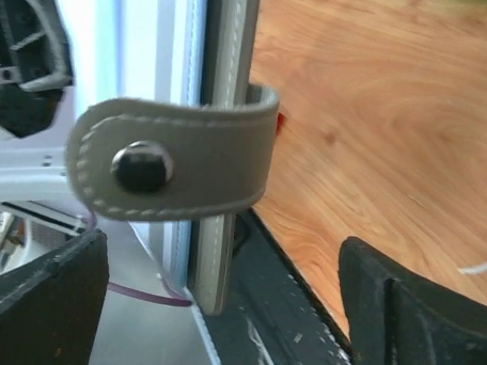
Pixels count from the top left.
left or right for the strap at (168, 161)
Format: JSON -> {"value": "left"}
